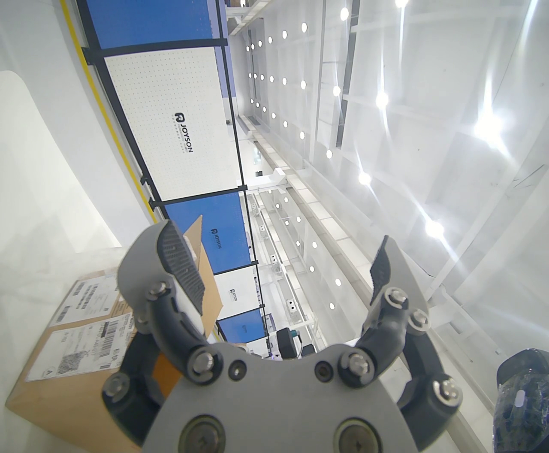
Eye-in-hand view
- If I drew a straight line from the surface at (230, 219) to the surface at (390, 229), how long would it be?
Options: 2.3 m | 1.2 m | 4.5 m
- 4.5 m
- distance from the surface at (393, 113) to the surface at (257, 314)?
Options: 5.6 m | 7.9 m
- 5.6 m
- Range to the surface at (390, 229)?
Options: 5.5 m | 9.3 m
- 5.5 m
- In terms of depth, which comes first from the camera: the surface at (398, 73) or the surface at (230, 219)?
Options: the surface at (398, 73) | the surface at (230, 219)
- the surface at (230, 219)
- i need the depth for the surface at (453, 105)
Options: 2.1 m | 5.6 m | 1.3 m | 3.4 m
- 3.4 m
- Give an estimate of the distance between the surface at (301, 270) and the surface at (398, 73).
Options: 6.5 m | 3.4 m | 12.3 m | 1.8 m
- 6.5 m
- In this picture, how far from the camera is the surface at (393, 113)?
Options: 9.1 m | 1.2 m | 4.6 m | 2.3 m
- 4.6 m
- Depth reading at the surface at (301, 270)?
Options: 14.6 m | 7.9 m
- 7.9 m
